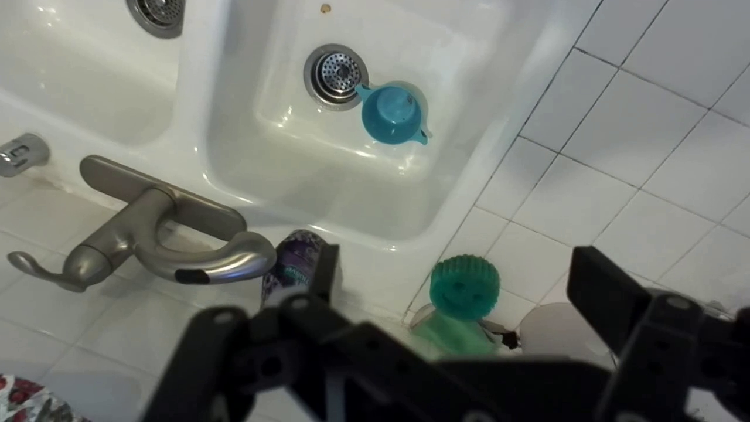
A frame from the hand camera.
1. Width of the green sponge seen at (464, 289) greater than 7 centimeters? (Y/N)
Y.
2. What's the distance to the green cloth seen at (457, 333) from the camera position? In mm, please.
668
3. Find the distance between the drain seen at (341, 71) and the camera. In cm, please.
71.2
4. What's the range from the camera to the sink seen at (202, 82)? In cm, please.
59.5
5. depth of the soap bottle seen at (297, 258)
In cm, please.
59.7
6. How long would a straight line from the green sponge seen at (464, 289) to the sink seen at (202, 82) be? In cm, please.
46.5
